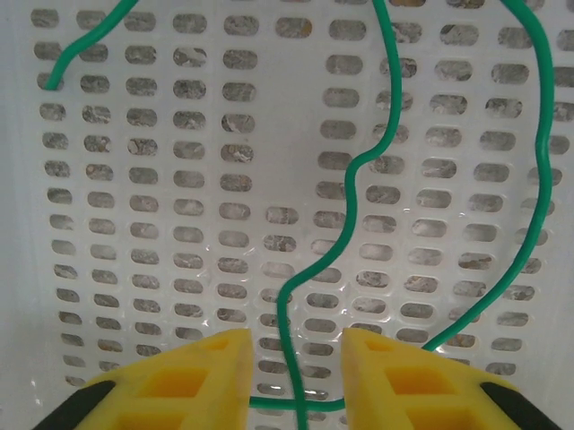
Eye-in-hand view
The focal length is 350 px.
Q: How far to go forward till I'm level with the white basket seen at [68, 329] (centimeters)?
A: That'd be 3.2 cm.
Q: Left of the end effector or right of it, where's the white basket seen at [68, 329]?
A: Left, that's it.
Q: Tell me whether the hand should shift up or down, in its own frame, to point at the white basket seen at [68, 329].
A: Go down.
